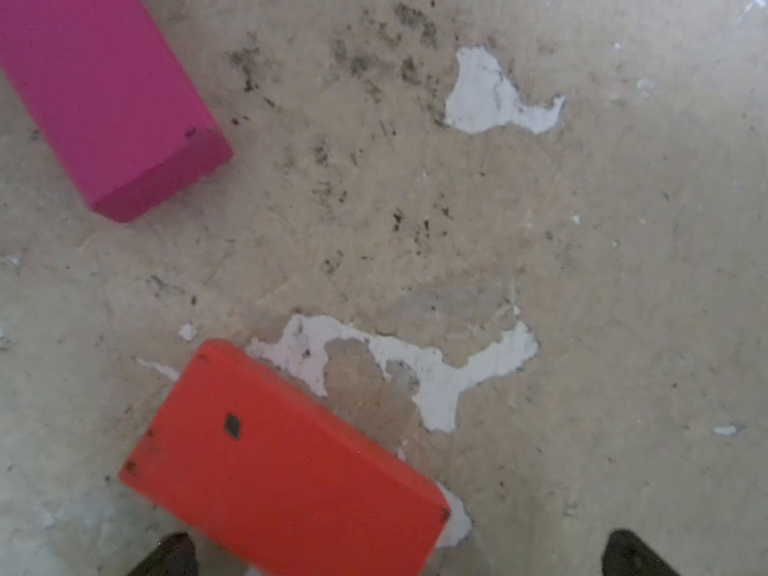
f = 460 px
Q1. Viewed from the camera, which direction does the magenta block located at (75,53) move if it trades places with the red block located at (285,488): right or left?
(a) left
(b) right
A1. b

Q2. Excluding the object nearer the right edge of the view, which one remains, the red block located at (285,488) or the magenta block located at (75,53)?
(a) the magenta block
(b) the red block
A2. a

